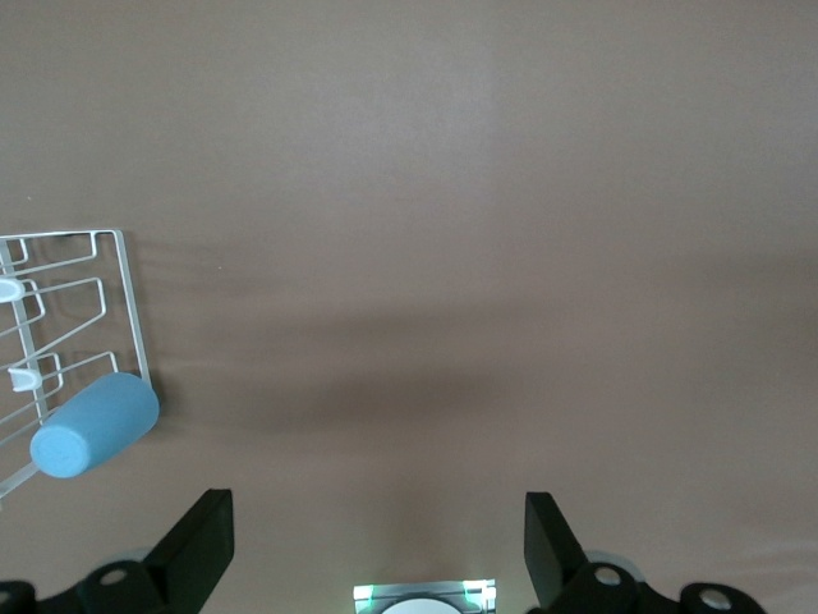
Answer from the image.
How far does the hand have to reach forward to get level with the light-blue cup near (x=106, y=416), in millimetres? 319
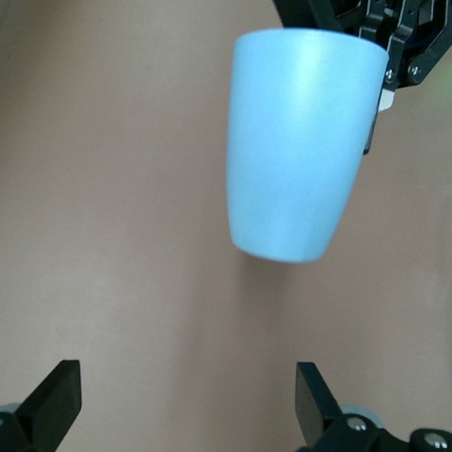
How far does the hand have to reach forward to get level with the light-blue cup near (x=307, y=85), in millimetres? 9
